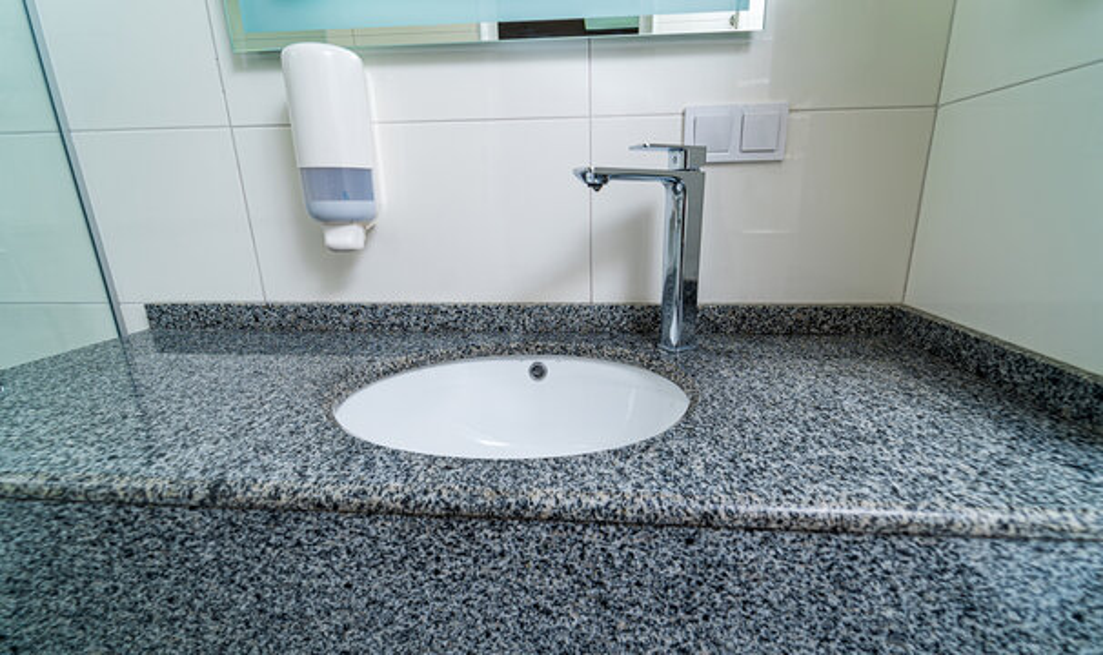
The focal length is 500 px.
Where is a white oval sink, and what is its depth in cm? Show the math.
Pixel: (514, 408)
Opposite edges: (335, 412), (688, 401)
Apparent size = √((688 − 335)² + (412 − 401)²) = 353 px
Real size ≈ 51.8 cm
Depth = focal length × real size ÷ apparent size = 500 × 51.8 ÷ 353 = 73.4 cm
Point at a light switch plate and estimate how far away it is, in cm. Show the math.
Pixel: (738, 131)
Opposite edges: (685, 131), (785, 131)
Apparent size = 785 − 685 = 100 px
Real size ≈ 14.4 cm
Depth = focal length × real size ÷ apparent size = 500 × 14.4 ÷ 100 = 72.0 cm
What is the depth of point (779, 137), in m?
0.723
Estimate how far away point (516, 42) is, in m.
0.727
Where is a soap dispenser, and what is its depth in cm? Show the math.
Pixel: (333, 141)
Opposite edges: (317, 44), (352, 250)
Apparent size = √((352 − 317)² + (250 − 44)²) = 209 px
Real size ≈ 29.4 cm
Depth = focal length × real size ÷ apparent size = 500 × 29.4 ÷ 209 = 70.3 cm
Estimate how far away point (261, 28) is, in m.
0.741
